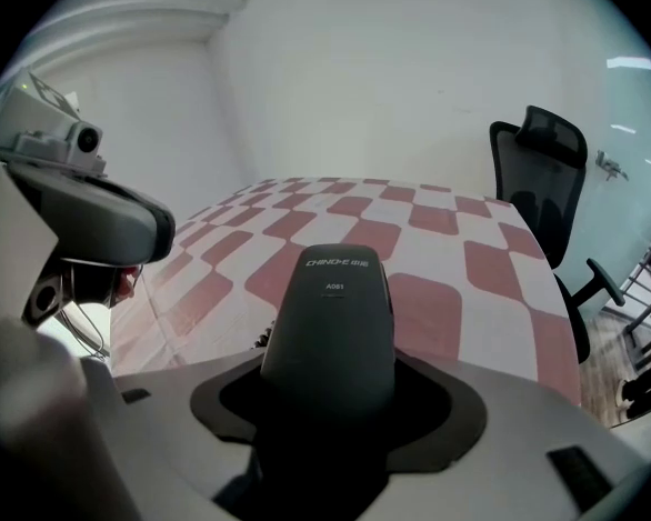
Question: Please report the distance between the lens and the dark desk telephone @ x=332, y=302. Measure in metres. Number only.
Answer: 0.083

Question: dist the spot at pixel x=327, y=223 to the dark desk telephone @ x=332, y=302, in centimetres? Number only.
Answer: 18.4

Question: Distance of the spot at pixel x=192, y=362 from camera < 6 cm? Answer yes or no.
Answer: No.

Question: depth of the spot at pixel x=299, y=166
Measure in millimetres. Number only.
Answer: 1075

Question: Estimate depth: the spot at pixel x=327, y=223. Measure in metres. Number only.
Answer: 0.250

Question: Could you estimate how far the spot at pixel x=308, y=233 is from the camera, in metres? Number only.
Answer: 0.236

